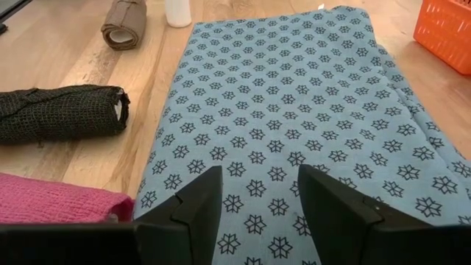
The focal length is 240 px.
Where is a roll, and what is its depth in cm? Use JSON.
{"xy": [71, 112], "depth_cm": 16.3}
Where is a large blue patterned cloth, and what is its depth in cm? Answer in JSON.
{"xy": [291, 96], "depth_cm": 17.1}
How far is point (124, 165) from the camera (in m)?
0.17
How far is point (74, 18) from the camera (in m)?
0.33
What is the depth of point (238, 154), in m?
0.14
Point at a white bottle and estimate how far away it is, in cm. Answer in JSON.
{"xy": [179, 19], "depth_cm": 30.3}
